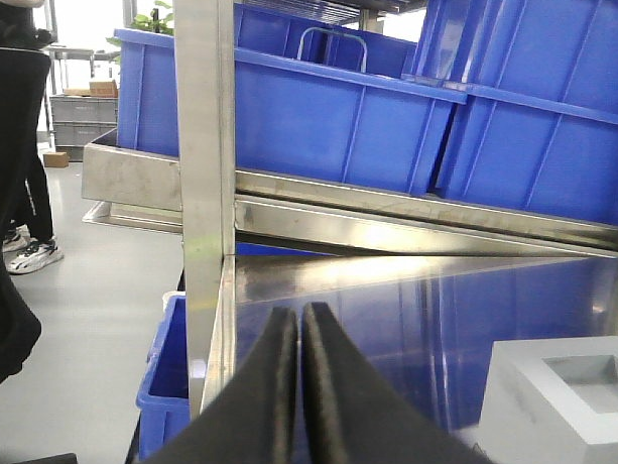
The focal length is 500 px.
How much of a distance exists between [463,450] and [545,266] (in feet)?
2.141

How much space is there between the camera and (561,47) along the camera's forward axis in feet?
2.243

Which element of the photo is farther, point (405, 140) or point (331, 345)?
point (405, 140)

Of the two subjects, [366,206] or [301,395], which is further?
[366,206]

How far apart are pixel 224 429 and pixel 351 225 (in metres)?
0.590

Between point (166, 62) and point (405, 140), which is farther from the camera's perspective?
point (405, 140)

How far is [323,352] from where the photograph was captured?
93 mm

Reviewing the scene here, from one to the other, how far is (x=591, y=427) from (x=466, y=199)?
0.518m

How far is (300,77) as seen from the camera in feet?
2.128

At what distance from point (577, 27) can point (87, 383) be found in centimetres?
161.3

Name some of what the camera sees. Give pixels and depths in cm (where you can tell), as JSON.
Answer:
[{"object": "person", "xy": [14, 195], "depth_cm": 80.0}, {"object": "smaller blue tub", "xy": [166, 376]}]

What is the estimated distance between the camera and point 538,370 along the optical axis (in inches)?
11.92

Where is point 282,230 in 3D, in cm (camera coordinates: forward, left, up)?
(64.3, 3.4, 0.2)

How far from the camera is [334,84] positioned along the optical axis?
65.7 cm

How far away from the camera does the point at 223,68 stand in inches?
21.92

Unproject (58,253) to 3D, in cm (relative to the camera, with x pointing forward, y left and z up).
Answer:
(243.0, 122.4, -10.6)

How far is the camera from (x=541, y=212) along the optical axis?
76.3 cm

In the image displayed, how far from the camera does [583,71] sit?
27.42 inches
